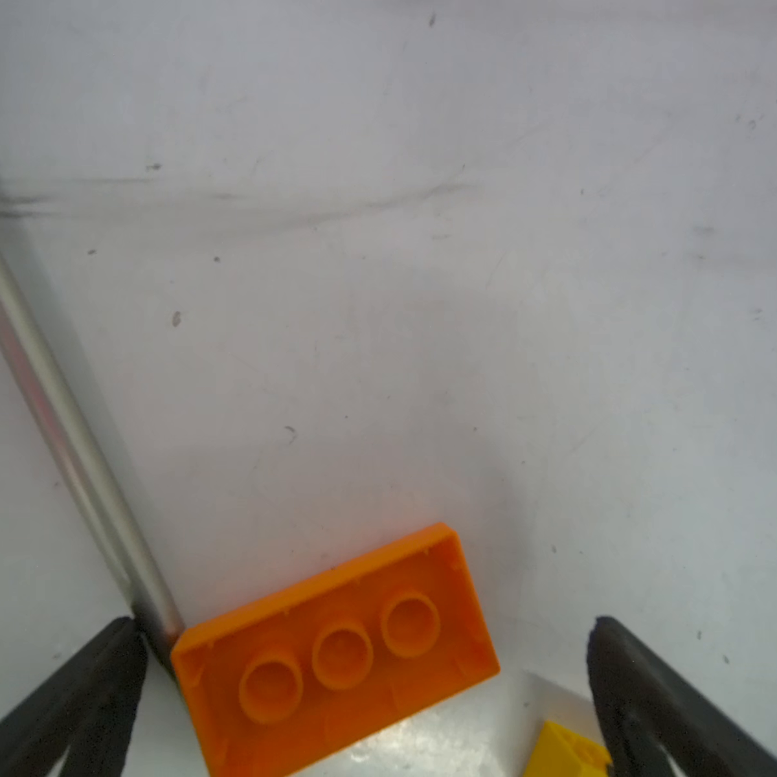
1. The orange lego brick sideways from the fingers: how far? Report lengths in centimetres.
I'd say 0.6 cm left.
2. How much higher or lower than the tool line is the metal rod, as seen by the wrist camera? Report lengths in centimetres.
Around 6.1 cm up, I think.
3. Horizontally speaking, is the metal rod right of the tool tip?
No.
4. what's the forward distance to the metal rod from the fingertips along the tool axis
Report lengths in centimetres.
Roughly 3.2 cm.
